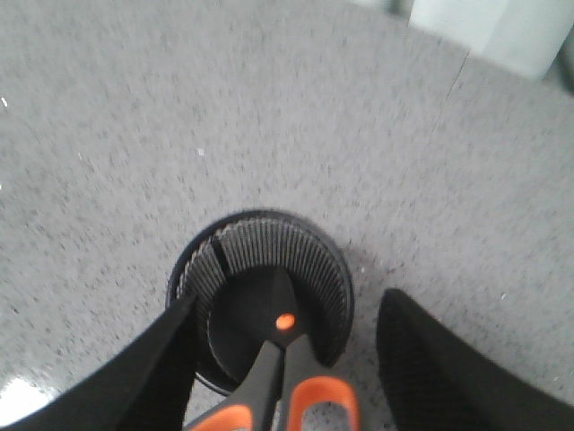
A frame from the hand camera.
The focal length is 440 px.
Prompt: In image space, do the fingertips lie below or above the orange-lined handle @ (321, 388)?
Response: above

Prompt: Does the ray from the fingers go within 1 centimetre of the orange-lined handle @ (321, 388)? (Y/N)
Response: N

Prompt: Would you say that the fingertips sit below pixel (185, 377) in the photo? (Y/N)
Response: N

